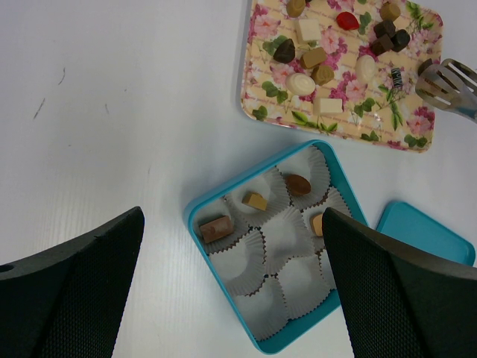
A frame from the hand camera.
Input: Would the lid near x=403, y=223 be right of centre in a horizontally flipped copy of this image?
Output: no
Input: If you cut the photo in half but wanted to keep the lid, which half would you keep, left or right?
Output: right
